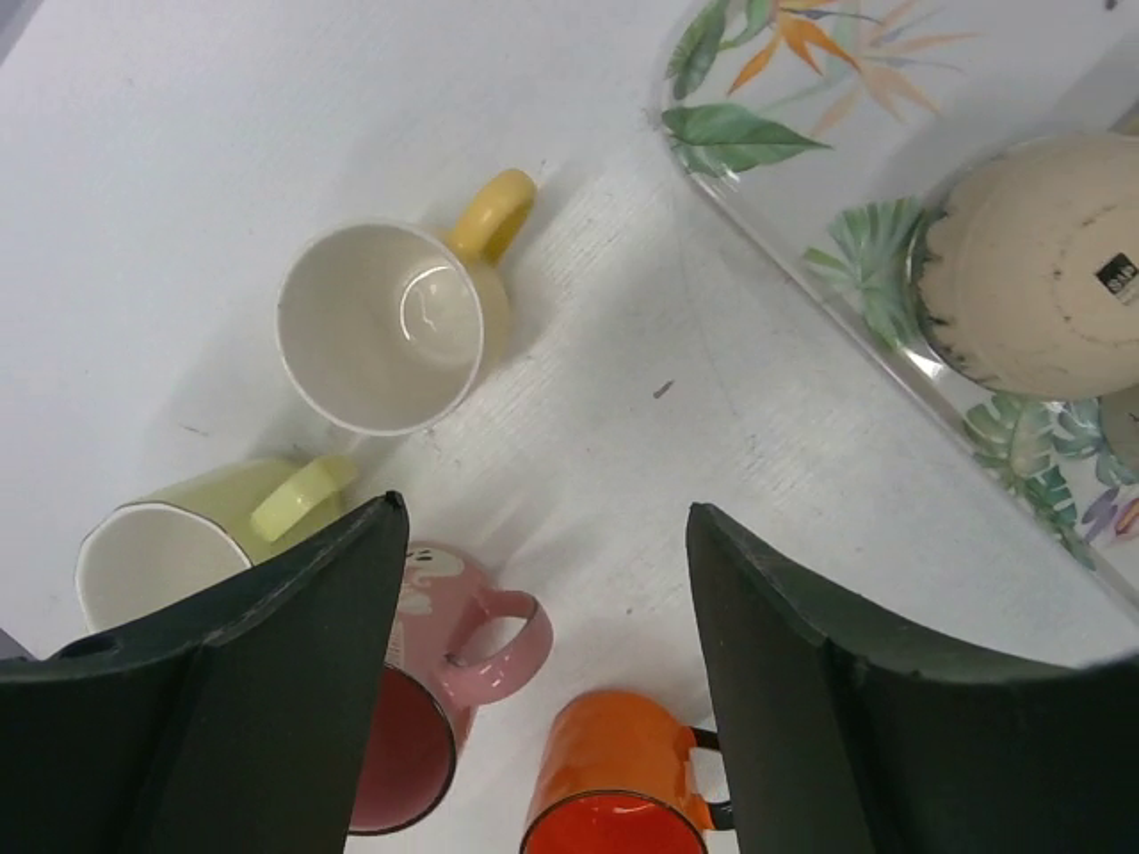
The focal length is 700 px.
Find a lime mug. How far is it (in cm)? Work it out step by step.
Location: (178, 532)
Edges: (77, 585), (353, 466)
Size in pixels = sqrt((353 - 77)^2 + (585 - 466)^2) = 301 px
Real size: about 11.8 cm
Distance from the camera = focal length * real size / size in pixels = 700 * 11.8 / 301 = 27.4 cm
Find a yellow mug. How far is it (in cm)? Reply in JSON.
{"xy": [385, 322], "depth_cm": 34.0}
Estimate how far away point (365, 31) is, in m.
0.327
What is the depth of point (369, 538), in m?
0.125
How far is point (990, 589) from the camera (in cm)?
36.0
